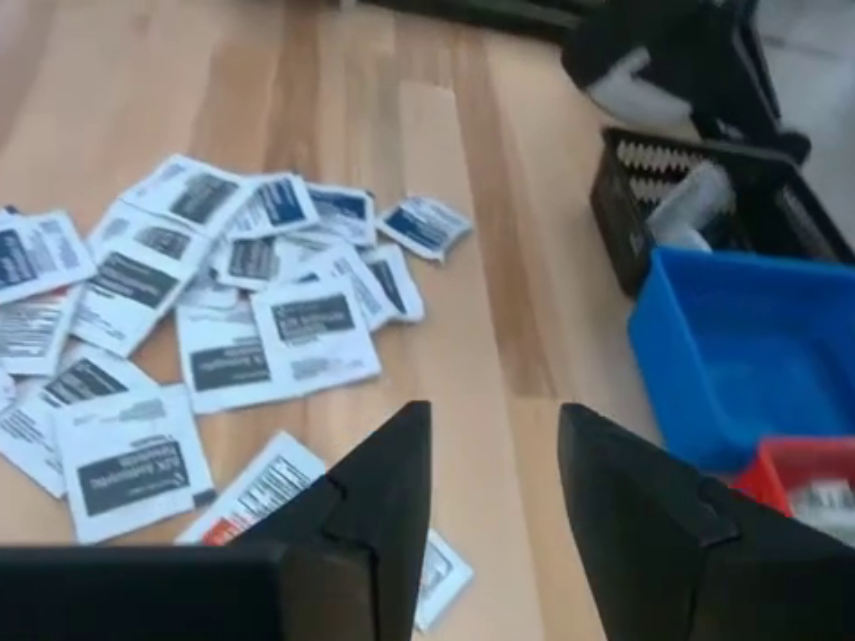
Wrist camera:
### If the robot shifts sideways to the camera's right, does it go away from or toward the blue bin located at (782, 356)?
Toward

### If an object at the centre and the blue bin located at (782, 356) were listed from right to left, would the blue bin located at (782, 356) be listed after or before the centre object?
Before

